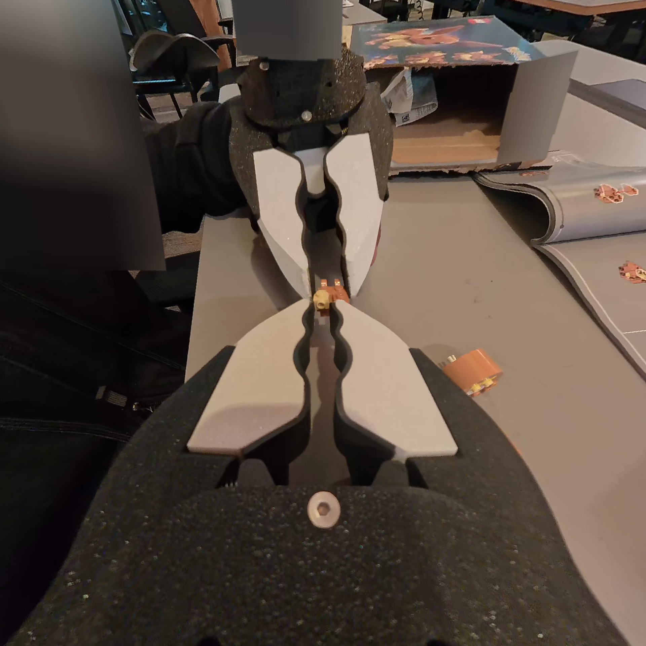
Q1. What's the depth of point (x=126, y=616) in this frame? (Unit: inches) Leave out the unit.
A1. 1.5

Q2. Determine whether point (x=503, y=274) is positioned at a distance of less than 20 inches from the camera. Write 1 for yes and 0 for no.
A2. 1

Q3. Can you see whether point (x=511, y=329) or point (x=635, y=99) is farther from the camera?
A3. point (x=635, y=99)

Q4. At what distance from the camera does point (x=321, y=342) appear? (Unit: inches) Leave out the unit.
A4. 7.9

